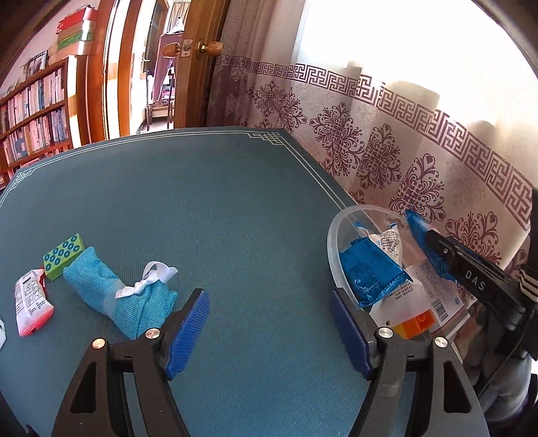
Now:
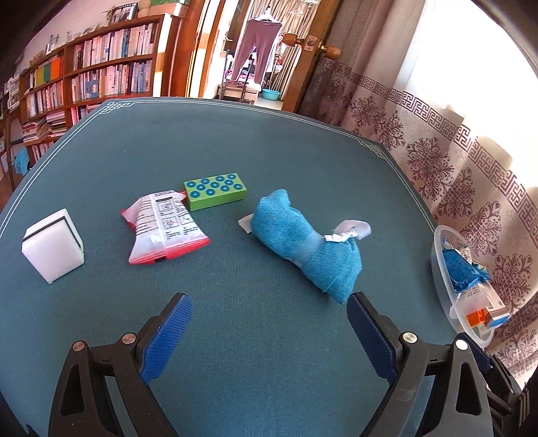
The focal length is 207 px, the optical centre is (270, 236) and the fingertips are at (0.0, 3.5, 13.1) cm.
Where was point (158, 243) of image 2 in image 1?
[28, 318]
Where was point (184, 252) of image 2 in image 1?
[43, 323]
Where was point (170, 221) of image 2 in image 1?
[29, 300]
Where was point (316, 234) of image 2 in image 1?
[113, 290]
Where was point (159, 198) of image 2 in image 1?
[24, 280]
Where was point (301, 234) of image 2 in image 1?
[101, 293]
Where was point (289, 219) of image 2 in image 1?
[85, 282]
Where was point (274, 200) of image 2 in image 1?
[73, 266]
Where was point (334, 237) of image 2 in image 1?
[127, 290]
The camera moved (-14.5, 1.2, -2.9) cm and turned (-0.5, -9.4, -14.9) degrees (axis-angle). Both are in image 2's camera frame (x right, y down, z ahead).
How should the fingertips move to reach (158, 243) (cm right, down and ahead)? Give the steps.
Match in image 1: (28, 318)
Lens distortion: too large to triangulate
Depth by eye ≈ 14.0 cm
Right of the camera ≈ -8.4 cm
Down from the camera ≈ 0.5 cm
Offset = (right, down, depth) - fingertips = (-8.4, 0.5, 14.0) - (0.0, 3.5, 13.1) = (-8.4, -3.0, 0.9) cm
If I closed now, would that point be between the fingertips? no
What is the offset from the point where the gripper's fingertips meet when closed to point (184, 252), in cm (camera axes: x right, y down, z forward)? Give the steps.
Match in image 1: (43, 323)
Lens distortion: too large to triangulate
Depth by eye ≈ 15.3 cm
Right of the camera ≈ -6.7 cm
Down from the camera ≈ 1.3 cm
Offset = (right, down, depth) - fingertips = (-6.7, 1.3, 15.3) - (0.0, 3.5, 13.1) = (-6.7, -2.2, 2.2) cm
If I closed now, would that point be between the fingertips? no
